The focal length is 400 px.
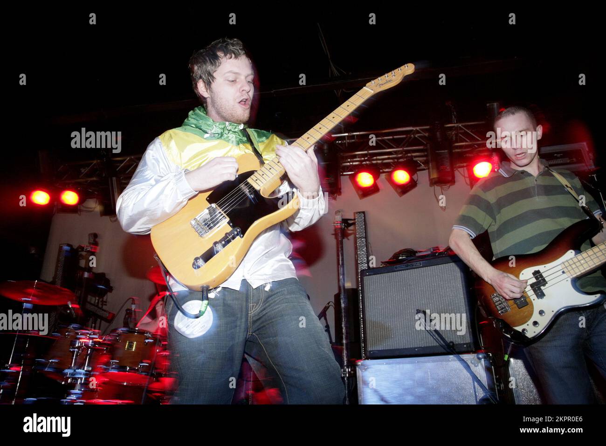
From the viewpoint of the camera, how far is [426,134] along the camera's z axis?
6242 millimetres

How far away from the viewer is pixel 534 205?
2576 mm

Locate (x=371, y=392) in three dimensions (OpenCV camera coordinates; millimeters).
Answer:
(572, 1411, 3348)

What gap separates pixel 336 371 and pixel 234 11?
4.19 m

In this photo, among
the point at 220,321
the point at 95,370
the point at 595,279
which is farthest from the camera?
the point at 95,370

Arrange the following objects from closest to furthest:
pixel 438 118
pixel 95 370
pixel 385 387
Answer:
pixel 385 387 → pixel 95 370 → pixel 438 118

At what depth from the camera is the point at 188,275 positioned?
170 cm

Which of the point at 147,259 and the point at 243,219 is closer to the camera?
the point at 243,219

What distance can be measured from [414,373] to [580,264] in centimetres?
149

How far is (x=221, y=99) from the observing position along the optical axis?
7.30 feet

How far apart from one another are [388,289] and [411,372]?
72 cm

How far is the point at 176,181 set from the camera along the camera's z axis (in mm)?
1789

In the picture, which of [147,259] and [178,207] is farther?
[147,259]

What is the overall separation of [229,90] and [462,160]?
5.38 metres

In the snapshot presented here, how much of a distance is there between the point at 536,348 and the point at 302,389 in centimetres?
156

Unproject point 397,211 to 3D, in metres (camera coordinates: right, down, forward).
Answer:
(1.74, -0.21, 7.41)

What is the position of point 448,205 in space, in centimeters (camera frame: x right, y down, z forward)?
(260, -32, 720)

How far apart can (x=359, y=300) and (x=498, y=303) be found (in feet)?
4.80

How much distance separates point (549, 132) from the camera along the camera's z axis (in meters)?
5.62

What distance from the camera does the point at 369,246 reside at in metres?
7.32

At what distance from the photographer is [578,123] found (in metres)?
5.37

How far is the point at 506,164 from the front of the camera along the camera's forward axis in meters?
2.88

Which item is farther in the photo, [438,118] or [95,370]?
[438,118]
